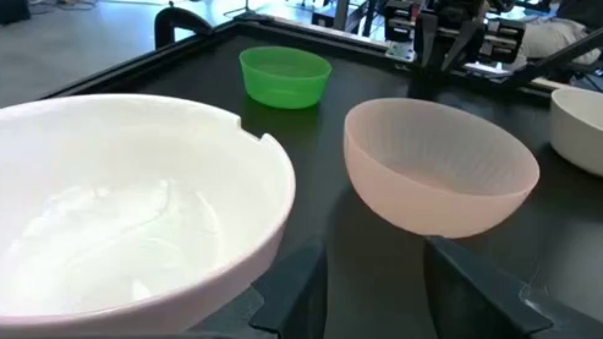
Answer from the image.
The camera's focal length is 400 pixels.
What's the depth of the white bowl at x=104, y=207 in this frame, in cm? 27.5cm
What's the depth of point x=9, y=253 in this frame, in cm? 23.3cm
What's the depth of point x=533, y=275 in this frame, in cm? 31.5cm
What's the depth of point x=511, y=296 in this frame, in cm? 6.5cm
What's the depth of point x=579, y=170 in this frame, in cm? 48.3cm
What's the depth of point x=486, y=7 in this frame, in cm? 52.3cm
